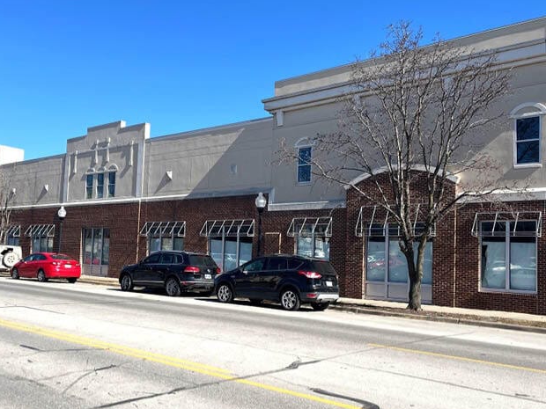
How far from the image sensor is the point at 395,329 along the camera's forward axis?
42.7 ft

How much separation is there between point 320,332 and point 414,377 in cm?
443

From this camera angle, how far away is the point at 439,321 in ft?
50.9

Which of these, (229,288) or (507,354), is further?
(229,288)

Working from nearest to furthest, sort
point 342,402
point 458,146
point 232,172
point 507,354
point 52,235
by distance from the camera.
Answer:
point 342,402
point 507,354
point 458,146
point 232,172
point 52,235

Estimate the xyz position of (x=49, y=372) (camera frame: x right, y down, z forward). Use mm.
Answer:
(-2909, 2191, 7050)

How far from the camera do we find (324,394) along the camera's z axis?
6.38 m

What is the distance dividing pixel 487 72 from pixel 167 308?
40.7ft

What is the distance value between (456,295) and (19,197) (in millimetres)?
32103

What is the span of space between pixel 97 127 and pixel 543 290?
2682cm

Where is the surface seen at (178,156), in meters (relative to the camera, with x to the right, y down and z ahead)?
(-5.00, -2.55, 28.96)

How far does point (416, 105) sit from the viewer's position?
19.9 meters

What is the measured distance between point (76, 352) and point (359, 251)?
1394 cm

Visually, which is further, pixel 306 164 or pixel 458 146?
pixel 306 164

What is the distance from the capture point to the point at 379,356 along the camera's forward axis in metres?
8.97

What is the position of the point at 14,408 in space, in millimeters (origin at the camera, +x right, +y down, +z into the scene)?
(-2670, 2110, 5575)

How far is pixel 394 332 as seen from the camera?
12.4m

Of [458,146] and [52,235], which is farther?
[52,235]

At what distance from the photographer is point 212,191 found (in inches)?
1062

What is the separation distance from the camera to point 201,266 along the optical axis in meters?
20.3

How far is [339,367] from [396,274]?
12.7 m

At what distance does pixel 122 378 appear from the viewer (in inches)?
268

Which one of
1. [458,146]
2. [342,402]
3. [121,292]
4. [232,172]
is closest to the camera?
[342,402]
